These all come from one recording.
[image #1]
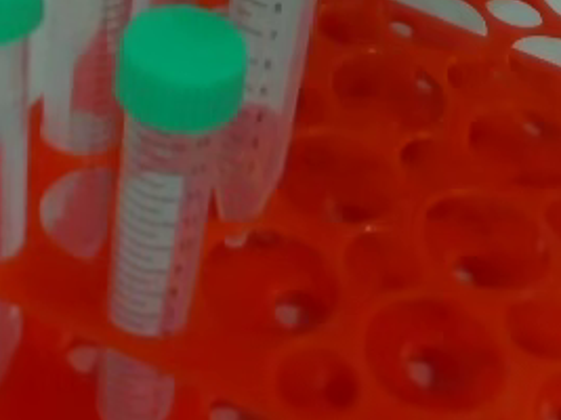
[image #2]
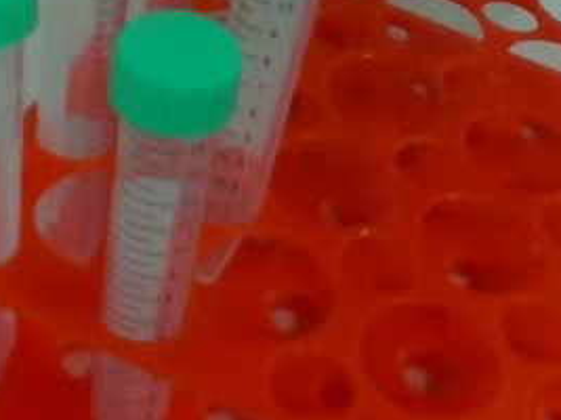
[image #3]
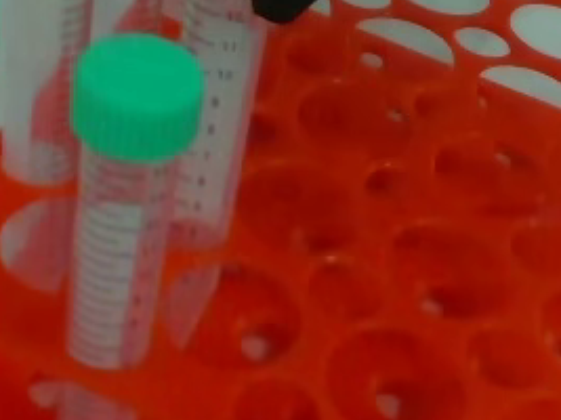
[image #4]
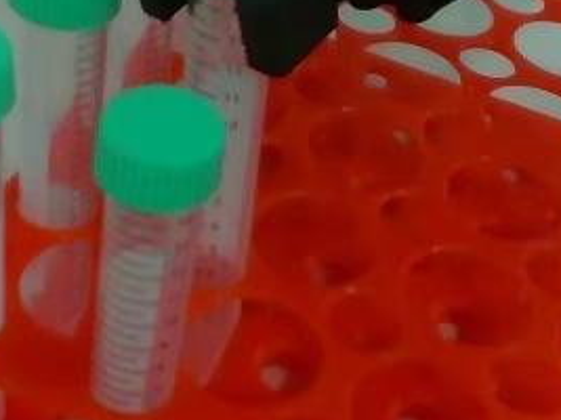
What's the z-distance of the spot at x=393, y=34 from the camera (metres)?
0.346

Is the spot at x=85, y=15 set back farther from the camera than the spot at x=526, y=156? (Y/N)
N

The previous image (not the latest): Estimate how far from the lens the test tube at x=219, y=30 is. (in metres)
0.242

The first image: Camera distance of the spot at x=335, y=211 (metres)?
0.288

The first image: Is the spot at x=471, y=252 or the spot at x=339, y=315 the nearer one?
spot at x=339, y=315

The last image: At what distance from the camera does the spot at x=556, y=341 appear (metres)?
0.269

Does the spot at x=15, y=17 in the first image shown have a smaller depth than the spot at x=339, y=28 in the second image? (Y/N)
Y

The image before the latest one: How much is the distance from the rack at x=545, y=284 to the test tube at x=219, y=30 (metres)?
0.091

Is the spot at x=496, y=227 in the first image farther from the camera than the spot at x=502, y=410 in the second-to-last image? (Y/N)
Y

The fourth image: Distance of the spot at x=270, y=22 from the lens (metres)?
0.212

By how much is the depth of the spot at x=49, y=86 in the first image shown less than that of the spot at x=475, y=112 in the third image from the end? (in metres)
0.041

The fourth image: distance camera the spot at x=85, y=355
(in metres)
0.250

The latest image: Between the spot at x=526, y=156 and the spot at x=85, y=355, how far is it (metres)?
0.126

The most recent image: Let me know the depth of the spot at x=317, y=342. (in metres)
0.261

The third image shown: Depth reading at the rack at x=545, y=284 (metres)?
0.275

